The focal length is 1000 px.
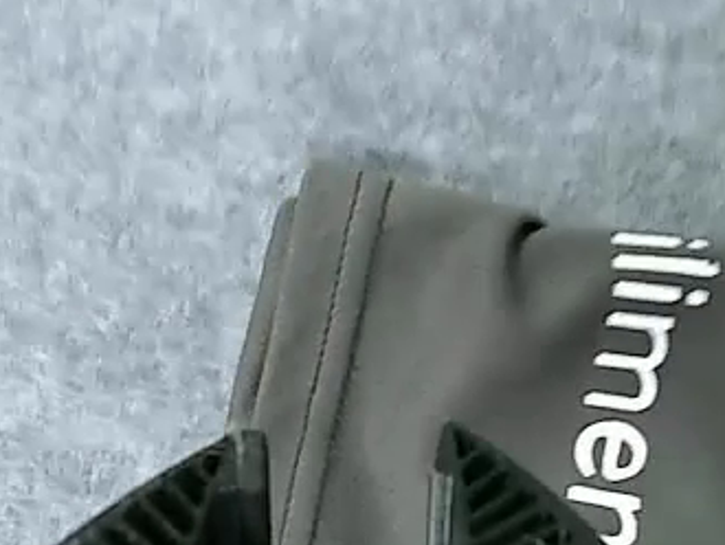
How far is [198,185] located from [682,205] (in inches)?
3.88

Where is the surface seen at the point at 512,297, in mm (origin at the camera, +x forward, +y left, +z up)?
(190, -28, -5)

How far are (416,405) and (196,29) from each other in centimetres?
9.2

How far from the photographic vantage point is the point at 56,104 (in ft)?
0.707

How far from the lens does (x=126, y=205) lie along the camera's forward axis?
0.701 ft

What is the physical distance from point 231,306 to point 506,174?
0.208 ft

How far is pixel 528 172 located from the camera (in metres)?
0.206

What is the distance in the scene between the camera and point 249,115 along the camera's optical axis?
0.211m

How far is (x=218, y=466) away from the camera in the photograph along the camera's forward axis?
0.126 m

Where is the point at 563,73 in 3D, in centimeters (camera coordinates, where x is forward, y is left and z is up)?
(20.5, -4.0, 4.0)

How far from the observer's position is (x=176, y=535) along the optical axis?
11.0 centimetres

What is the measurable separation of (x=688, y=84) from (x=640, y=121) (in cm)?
1.2

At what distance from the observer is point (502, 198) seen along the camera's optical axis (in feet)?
0.675

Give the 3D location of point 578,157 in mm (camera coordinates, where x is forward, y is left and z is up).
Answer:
(205, -43, 23)

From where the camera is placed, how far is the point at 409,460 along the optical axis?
193 mm

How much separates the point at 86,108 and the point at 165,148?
20 mm

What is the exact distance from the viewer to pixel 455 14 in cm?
20.7

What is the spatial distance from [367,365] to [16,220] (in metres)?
0.085
